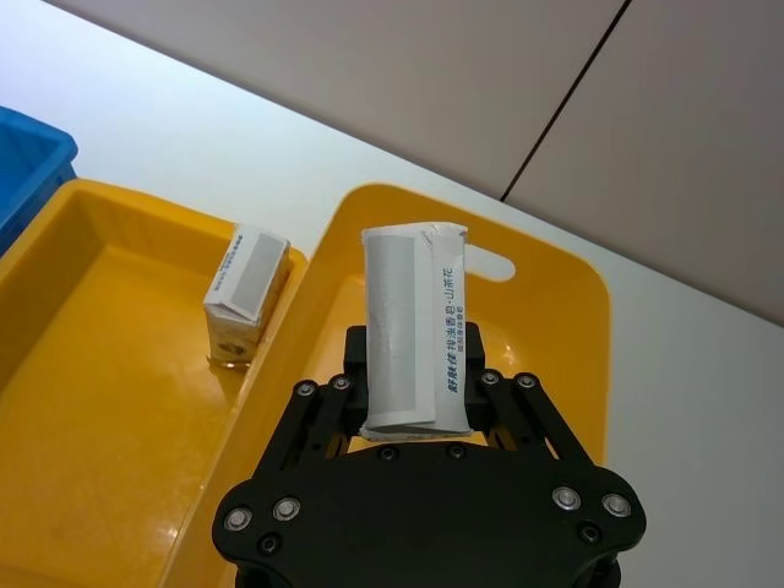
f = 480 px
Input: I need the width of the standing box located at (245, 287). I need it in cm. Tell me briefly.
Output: That'd be about 3.8 cm.
